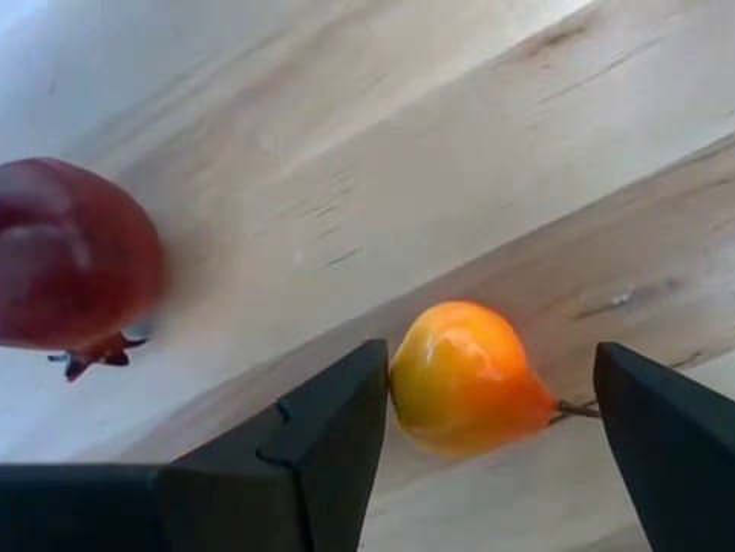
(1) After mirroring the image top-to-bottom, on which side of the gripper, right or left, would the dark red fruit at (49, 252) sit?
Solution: Left
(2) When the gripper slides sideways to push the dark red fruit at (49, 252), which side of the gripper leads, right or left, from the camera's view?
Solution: Left
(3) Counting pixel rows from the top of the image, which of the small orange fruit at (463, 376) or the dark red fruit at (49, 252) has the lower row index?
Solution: The dark red fruit
